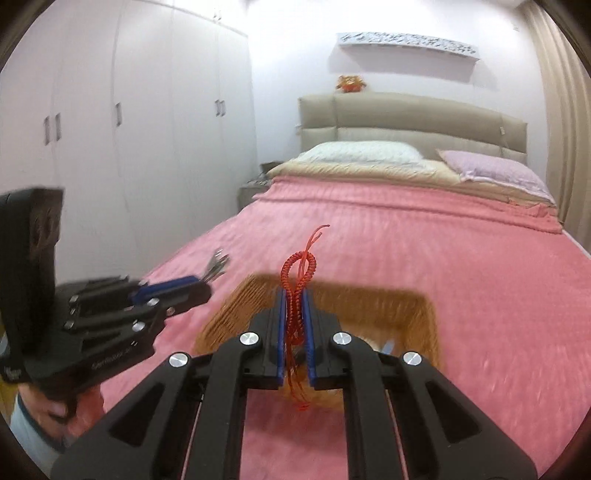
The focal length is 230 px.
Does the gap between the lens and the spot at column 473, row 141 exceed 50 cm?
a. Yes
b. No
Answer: a. Yes
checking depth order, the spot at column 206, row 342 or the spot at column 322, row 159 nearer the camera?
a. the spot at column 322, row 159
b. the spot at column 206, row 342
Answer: b. the spot at column 206, row 342
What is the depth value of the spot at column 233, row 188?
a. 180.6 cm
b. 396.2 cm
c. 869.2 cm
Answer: a. 180.6 cm
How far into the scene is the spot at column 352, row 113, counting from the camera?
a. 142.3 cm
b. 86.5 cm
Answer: a. 142.3 cm
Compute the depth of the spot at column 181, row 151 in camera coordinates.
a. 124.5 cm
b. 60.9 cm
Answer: a. 124.5 cm
